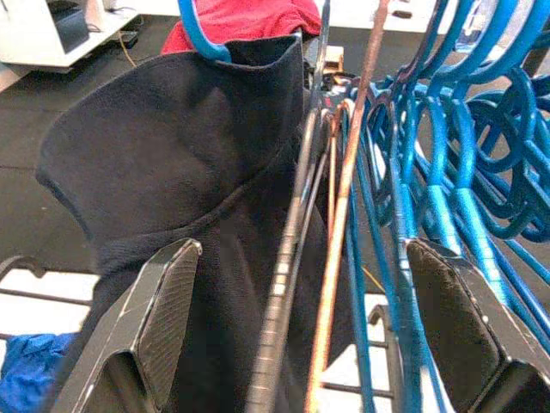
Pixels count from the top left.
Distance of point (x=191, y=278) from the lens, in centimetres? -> Depth: 10 cm.
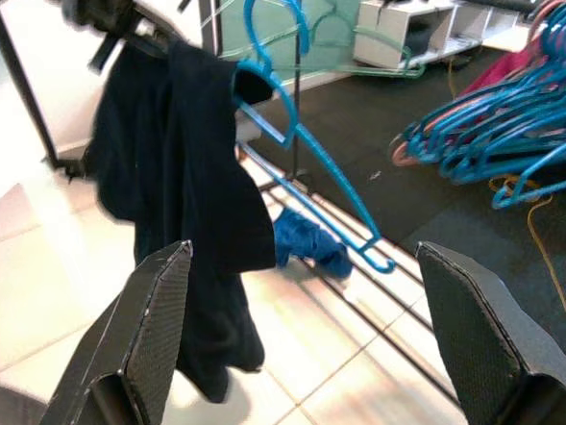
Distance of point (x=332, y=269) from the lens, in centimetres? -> Depth: 114 cm.
